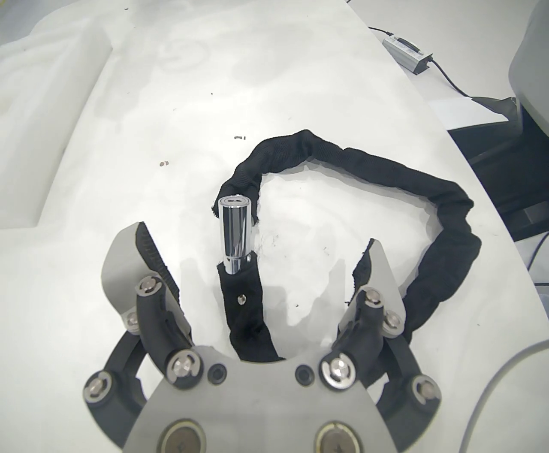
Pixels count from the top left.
- What's the range from the camera to the spot at (260, 105)? Write numbers in words.
- twenty-three centimetres
- Depth comparison between the spot at (71, 233) and the spot at (417, 92): which is farther?
- the spot at (417, 92)
- how far the spot at (191, 107) from the spot at (92, 87)
Write numbers in words.
- sixteen centimetres
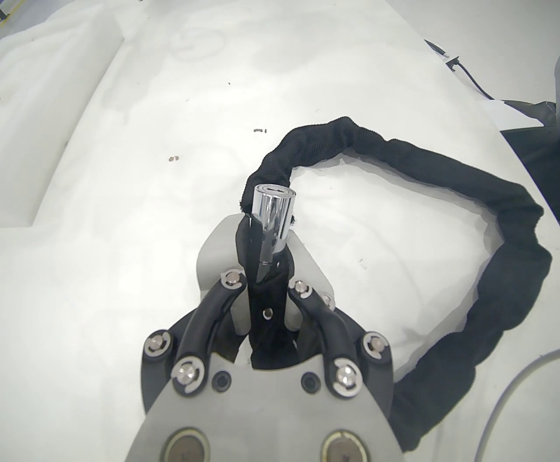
- What's the range from the camera to the spot at (215, 170)? Write numbers in words.
- eighteen centimetres
- Depth comparison between the spot at (442, 34) and the spot at (216, 241): which is farther?
- the spot at (442, 34)
- how far the spot at (216, 241) from the spot at (442, 34)
Write numbers in words.
- two hundred two centimetres
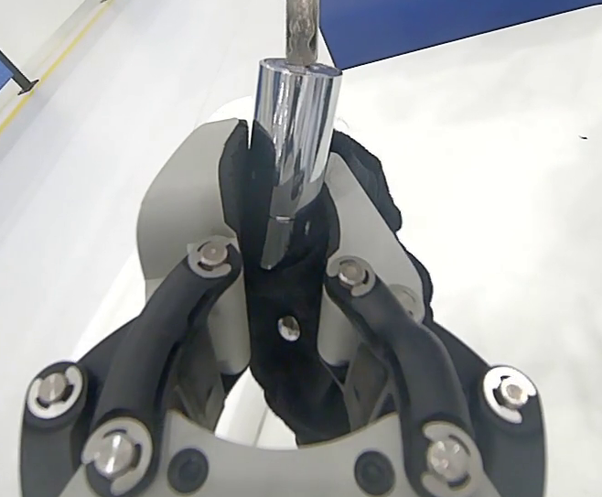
- What's the range from the camera to the spot at (189, 113)? Write numbers in words.
- one hundred ninety-one centimetres
- Depth comparison between the spot at (252, 49) and the spot at (156, 332): which is farther?
- the spot at (252, 49)
- how far the spot at (252, 49) from the spot at (231, 166)
Write numbers in words.
- two hundred eighteen centimetres
